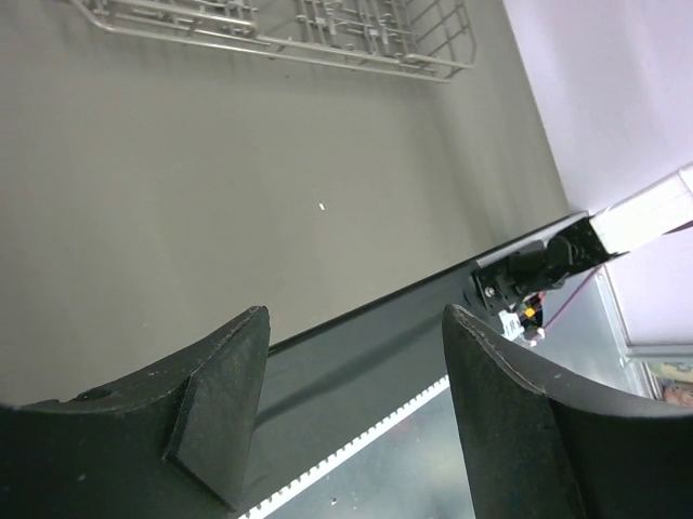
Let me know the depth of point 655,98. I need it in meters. 0.706 m
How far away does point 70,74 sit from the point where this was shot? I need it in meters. 0.341 m
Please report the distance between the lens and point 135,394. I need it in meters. 0.073 m
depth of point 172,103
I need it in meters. 0.387 m
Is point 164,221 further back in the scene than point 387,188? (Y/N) N
